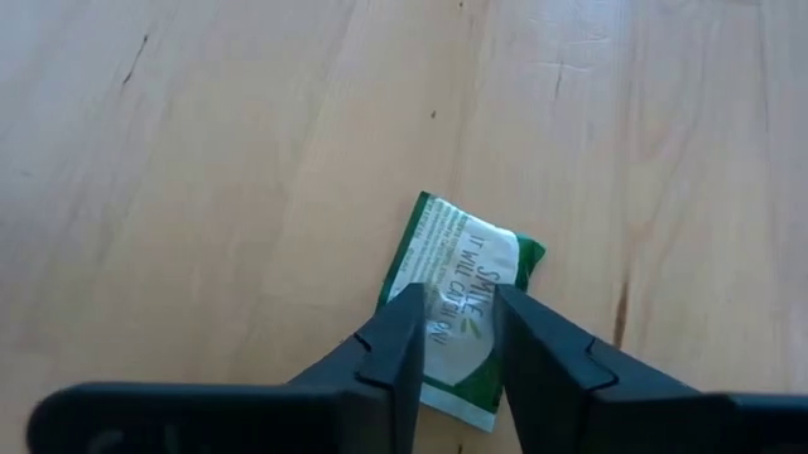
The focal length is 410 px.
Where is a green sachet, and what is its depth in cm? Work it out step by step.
Position in the image: (463, 256)
Edges: (424, 403), (478, 220)
Span in pixels = sqrt((478 - 424)^2 + (403 - 220)^2) = 191 px
Real span ≈ 4.3 cm
Depth = focal length * real span / span in pixels = 410 * 4.3 / 191 = 9.2 cm
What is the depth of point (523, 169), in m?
0.112
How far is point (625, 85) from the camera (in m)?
0.119
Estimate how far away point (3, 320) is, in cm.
10.1
